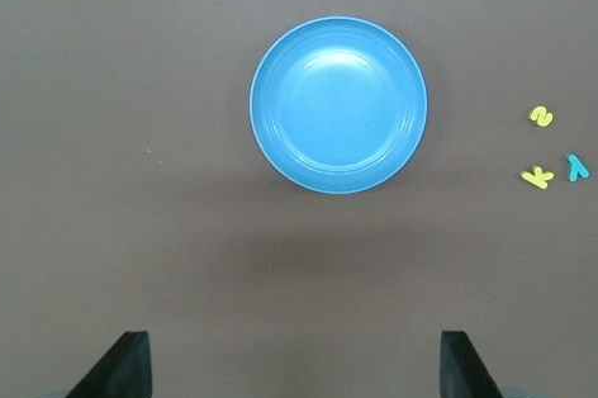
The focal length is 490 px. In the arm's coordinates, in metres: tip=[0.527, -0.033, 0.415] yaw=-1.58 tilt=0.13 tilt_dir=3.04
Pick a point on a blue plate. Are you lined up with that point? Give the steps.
Blue plate: at (337, 88)
Spot straight below the gripper: (323, 134)
Gap right in the picture: about 0.017 m
Gap up in the picture: about 0.053 m
Picture right, in the arm's axes = (cos(yaw), sin(yaw)) = (cos(-1.58), sin(-1.58)) = (-0.009, -1.000)
Picture up, in the arm's axes = (-sin(yaw), cos(yaw)) = (1.000, -0.009)
Move = gap right * picture right + gap up * picture up = 0.017 * (-0.009, -1.000) + 0.053 * (1.000, -0.009) = (0.053, -0.017) m
Goal = tip + move = (0.527, -0.033) + (0.053, -0.017) = (0.580, -0.050) m
Distance to move = sqrt(0.053^2 + (-0.017)^2) = 0.056 m
Lined up (within 0.02 m)? 0.056 >= 0.02, so no
